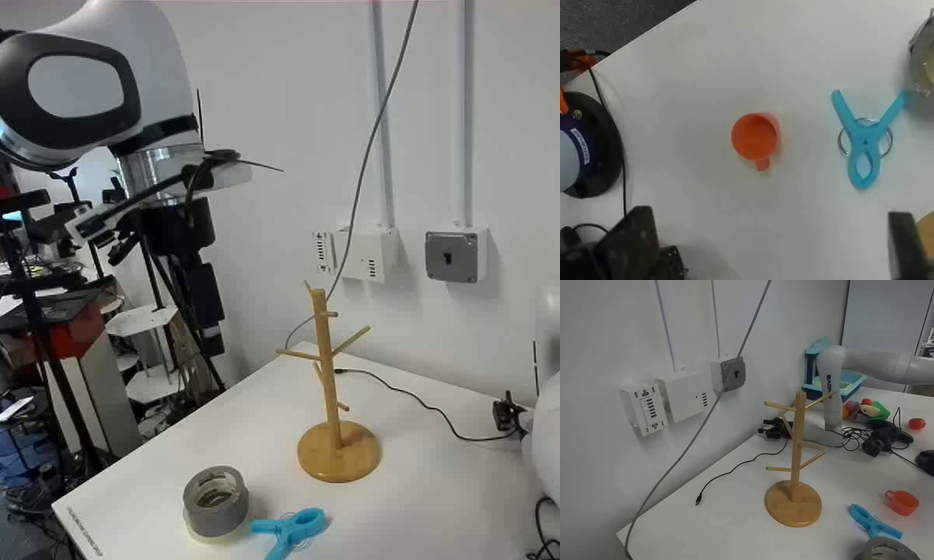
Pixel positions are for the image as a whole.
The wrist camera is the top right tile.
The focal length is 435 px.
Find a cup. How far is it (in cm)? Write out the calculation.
Location: (755, 136)
Edges: (755, 112), (755, 168)
Size in pixels = 168 − 112 = 56 px
Physical size ≈ 7.0 cm
Distance = focal length × physical size / size in pixels = 435 × 7.0 / 56 = 54.4 cm
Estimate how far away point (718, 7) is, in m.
0.493
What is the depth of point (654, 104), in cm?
53.5
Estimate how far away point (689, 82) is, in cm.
52.4
